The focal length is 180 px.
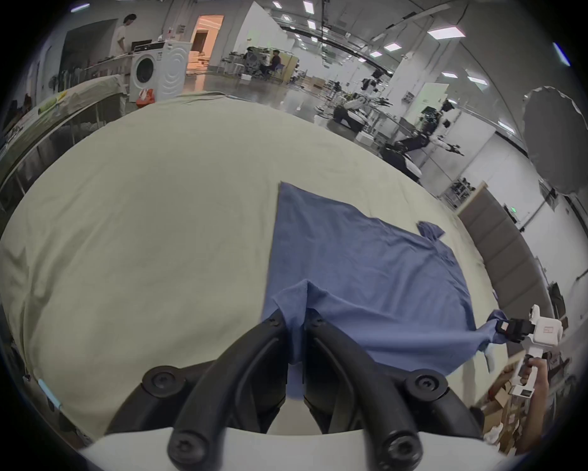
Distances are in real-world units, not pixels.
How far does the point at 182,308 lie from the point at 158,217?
138 millimetres

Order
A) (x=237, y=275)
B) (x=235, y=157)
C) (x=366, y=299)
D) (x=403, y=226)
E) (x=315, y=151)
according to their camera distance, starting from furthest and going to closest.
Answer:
(x=315, y=151)
(x=403, y=226)
(x=235, y=157)
(x=366, y=299)
(x=237, y=275)

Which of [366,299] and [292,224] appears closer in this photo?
[366,299]

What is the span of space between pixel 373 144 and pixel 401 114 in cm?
287.6

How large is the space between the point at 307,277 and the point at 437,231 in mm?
539

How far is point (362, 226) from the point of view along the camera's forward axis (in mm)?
354

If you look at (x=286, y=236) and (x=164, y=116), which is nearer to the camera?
(x=286, y=236)

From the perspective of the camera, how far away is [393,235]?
1.253 feet

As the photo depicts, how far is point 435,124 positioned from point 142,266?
9.716 feet

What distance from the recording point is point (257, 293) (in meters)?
0.200

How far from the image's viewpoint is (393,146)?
7.147ft

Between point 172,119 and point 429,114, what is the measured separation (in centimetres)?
287.2

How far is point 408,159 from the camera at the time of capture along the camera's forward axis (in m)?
2.135

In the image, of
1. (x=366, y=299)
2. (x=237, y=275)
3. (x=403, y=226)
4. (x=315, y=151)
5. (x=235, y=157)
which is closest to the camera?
(x=237, y=275)

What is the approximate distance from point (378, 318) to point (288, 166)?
0.366 meters

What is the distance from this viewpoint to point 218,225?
23.9 centimetres

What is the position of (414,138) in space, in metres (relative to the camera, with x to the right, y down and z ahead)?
(1.707, -1.370, 1.928)

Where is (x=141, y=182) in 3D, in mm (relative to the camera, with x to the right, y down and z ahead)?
(-263, -90, 229)

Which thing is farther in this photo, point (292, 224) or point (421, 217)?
point (421, 217)

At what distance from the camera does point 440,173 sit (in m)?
2.264

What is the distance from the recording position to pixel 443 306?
30.1 centimetres

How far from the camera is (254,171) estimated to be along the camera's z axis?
0.349 metres

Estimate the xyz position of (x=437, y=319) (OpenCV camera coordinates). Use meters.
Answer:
(0.300, 0.179, 0.270)
